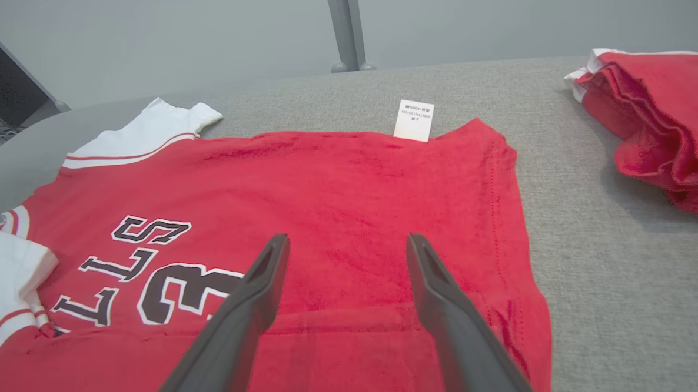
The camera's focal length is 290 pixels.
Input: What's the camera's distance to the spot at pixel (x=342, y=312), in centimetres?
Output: 14.2cm
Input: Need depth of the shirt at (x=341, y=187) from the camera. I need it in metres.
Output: 0.207m
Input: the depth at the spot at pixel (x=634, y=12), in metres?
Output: 0.455m
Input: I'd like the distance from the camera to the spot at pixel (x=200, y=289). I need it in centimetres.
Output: 16.7cm
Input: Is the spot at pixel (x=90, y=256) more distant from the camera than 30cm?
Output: No
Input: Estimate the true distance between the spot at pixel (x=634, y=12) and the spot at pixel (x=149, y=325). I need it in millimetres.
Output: 732mm
